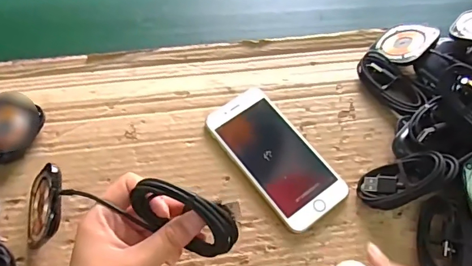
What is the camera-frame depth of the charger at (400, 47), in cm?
46.1
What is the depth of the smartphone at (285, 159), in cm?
40.2
